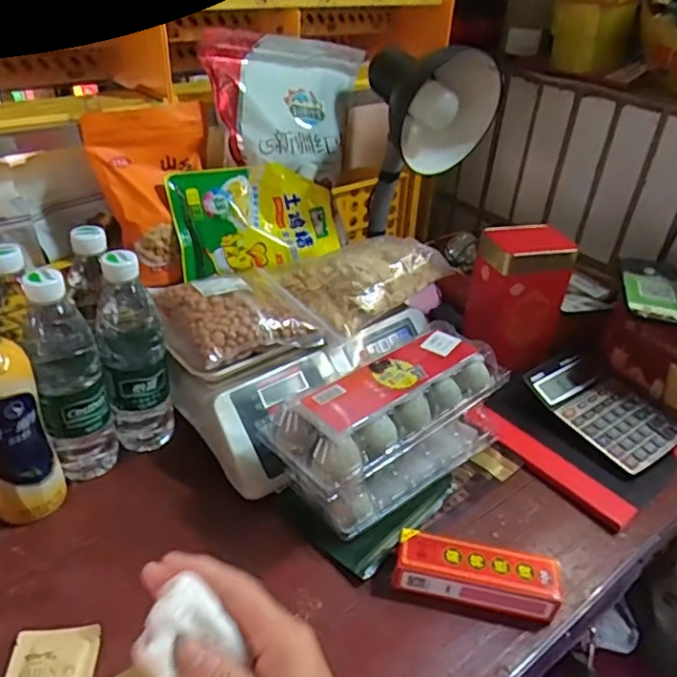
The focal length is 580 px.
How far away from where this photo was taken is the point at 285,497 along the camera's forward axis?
1.844 feet

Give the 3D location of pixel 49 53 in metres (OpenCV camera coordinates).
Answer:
(-0.353, -0.347, 0.707)

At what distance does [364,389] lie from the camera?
1.681 feet

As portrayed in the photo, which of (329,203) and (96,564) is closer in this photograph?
(96,564)

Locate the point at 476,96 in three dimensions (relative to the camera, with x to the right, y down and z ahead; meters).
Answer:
(0.156, -0.273, 0.657)

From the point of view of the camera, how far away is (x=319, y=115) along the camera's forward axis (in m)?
0.714

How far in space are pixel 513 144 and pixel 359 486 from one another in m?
0.613

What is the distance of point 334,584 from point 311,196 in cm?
43.5

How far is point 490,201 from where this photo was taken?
0.932 meters

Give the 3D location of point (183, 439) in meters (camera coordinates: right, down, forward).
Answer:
(-0.165, 0.107, 0.619)

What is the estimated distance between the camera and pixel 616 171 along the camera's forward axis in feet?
2.486

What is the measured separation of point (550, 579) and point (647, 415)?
236 mm

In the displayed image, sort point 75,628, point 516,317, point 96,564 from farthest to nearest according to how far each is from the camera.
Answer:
point 516,317 → point 96,564 → point 75,628

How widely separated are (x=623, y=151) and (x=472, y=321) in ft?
1.001

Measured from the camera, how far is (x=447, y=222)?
102.1 cm

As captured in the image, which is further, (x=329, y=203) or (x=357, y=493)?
(x=329, y=203)

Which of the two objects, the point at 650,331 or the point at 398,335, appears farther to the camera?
the point at 398,335

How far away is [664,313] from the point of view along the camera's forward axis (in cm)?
56.9

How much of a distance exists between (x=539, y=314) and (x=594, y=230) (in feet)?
0.726

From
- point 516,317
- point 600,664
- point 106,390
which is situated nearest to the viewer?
point 106,390

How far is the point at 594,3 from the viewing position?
798 millimetres

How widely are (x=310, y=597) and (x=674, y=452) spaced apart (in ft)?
1.253

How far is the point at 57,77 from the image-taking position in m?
0.723
